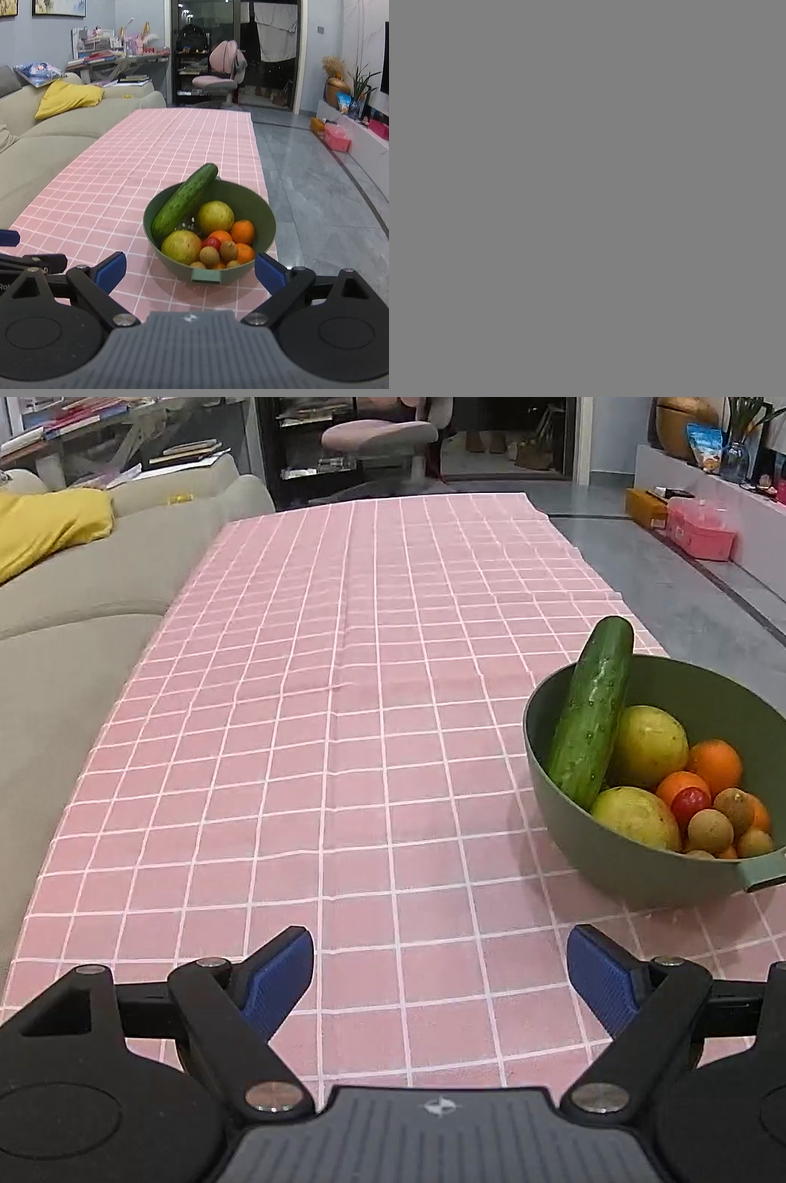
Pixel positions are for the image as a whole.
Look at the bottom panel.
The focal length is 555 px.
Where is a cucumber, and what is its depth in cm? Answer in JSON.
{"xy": [593, 716], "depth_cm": 31.6}
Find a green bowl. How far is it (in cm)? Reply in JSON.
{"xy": [660, 884], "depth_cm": 27.2}
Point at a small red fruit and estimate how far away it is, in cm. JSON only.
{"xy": [691, 800], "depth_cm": 31.2}
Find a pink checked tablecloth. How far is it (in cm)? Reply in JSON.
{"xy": [326, 724], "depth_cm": 45.7}
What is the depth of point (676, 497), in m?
1.888
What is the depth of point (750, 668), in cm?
125.6
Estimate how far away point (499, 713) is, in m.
0.462
